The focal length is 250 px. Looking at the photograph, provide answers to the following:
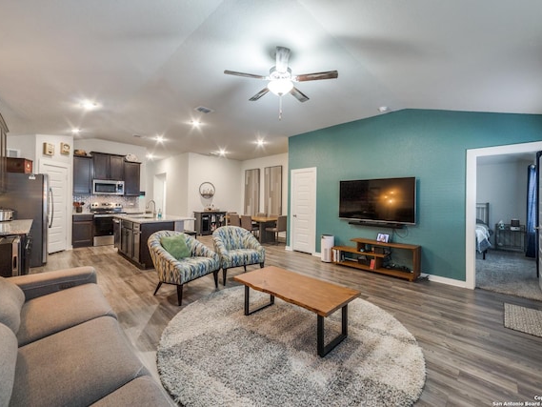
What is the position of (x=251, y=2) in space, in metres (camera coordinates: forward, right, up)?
(2.09, -0.16, 1.67)

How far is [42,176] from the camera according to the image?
4.63 metres

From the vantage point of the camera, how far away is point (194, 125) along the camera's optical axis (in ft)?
17.6

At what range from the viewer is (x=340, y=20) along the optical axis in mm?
2224

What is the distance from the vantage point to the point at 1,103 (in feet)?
11.3

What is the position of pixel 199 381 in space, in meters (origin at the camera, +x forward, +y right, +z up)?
(1.75, -0.50, -1.25)

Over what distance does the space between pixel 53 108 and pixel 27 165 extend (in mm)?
1647

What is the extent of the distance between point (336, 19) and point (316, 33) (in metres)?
0.26

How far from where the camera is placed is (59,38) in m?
2.24

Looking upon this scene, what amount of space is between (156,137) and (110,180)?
1.80 meters

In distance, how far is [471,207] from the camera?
3.79 metres

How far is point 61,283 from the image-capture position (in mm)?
2128

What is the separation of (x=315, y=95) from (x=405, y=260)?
3195 millimetres

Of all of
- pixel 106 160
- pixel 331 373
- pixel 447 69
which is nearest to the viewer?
pixel 331 373

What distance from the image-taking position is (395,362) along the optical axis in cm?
200

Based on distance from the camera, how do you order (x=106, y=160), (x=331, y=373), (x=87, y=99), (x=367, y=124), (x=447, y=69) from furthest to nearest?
(x=106, y=160)
(x=367, y=124)
(x=87, y=99)
(x=447, y=69)
(x=331, y=373)

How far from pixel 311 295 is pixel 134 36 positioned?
116 inches

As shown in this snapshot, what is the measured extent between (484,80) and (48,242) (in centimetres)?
754

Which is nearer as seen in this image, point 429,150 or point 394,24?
point 394,24

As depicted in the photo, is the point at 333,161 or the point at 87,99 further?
the point at 333,161

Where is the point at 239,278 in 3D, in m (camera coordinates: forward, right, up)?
(2.75, -0.34, -0.82)

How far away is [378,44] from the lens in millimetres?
2498

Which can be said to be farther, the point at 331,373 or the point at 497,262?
the point at 497,262
